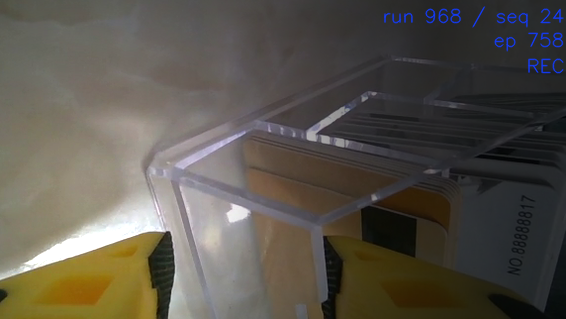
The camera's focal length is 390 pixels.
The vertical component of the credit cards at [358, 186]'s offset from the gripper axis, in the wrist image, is 1.9 cm up.
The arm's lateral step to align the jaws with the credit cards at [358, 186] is 2.5 cm to the right.
